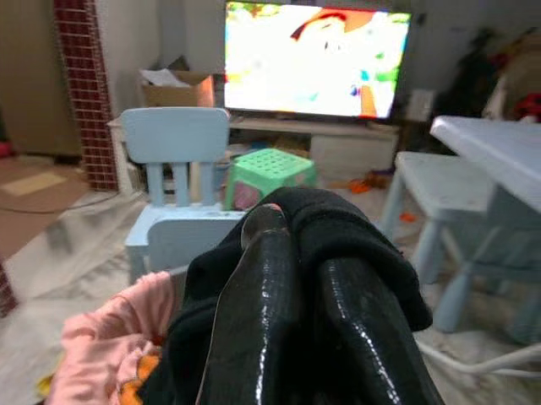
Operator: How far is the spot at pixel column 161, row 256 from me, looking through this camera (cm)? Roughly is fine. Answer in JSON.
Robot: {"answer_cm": 50}
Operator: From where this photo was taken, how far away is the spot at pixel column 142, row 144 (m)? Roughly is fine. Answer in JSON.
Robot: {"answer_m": 1.06}
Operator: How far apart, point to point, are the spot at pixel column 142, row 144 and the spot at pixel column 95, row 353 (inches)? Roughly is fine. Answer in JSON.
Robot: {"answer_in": 32}
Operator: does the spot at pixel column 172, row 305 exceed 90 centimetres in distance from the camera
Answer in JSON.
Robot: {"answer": false}
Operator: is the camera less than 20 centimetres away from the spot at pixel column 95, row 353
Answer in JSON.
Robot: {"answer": false}
